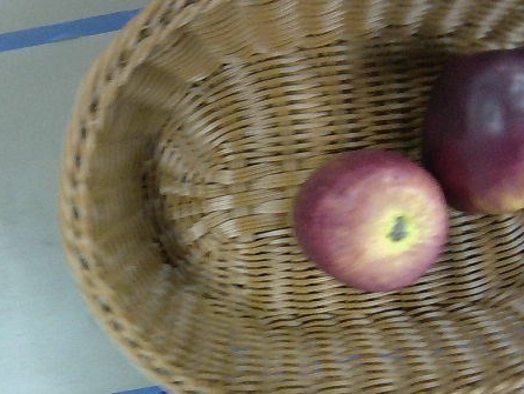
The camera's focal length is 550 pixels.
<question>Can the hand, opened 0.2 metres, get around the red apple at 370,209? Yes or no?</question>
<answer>Yes.</answer>
